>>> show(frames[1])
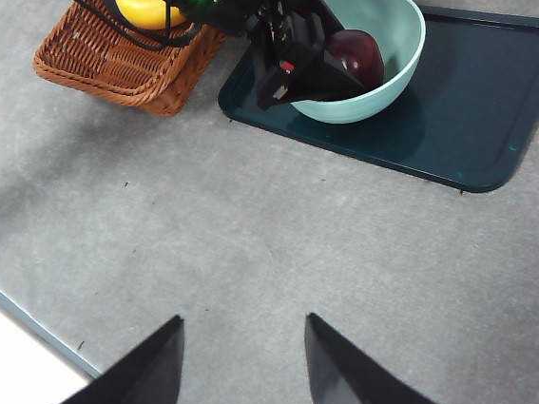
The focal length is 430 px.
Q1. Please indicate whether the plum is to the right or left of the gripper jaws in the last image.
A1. right

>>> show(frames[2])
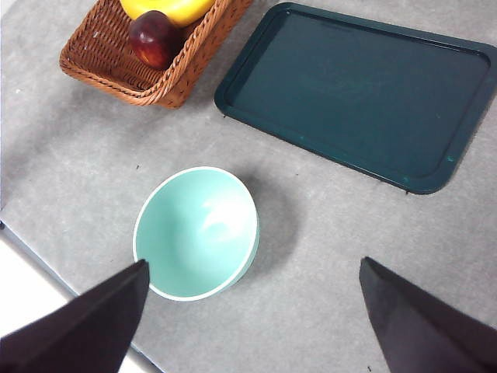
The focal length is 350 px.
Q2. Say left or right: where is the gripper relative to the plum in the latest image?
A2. right

